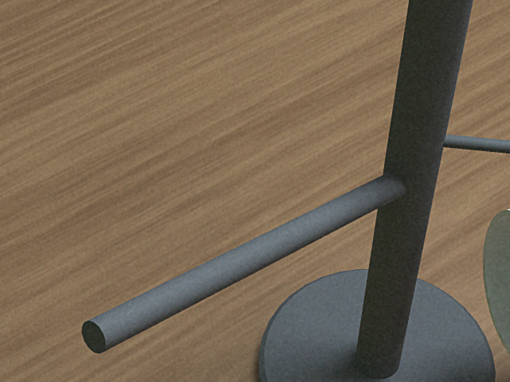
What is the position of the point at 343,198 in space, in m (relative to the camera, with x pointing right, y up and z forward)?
(0.039, -0.003, 0.529)

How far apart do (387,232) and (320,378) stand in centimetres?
12.9

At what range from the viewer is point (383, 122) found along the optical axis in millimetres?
828

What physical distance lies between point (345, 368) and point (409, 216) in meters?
0.14

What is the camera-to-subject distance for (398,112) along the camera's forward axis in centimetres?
52.7

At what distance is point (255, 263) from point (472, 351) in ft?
0.82

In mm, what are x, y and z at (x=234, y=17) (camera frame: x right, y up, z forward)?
(-15, 128, 895)

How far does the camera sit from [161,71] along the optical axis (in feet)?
2.81

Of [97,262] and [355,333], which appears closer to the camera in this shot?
[355,333]

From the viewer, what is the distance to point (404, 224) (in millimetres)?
575

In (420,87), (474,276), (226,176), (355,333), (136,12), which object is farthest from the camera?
(136,12)

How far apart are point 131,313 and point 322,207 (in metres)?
0.12

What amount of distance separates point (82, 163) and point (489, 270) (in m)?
0.30

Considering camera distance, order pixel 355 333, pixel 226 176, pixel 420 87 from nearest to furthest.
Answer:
pixel 420 87 → pixel 355 333 → pixel 226 176

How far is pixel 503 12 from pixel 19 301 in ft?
1.38

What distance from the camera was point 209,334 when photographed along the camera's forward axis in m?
0.71

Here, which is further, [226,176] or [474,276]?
[226,176]

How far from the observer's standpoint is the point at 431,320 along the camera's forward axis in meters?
0.70

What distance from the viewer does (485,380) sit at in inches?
26.76

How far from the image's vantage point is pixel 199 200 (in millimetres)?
780

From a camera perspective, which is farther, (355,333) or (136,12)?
(136,12)

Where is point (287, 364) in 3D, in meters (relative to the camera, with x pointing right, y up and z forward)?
(0.018, -0.098, 0.684)

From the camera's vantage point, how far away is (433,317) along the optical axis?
70.6cm
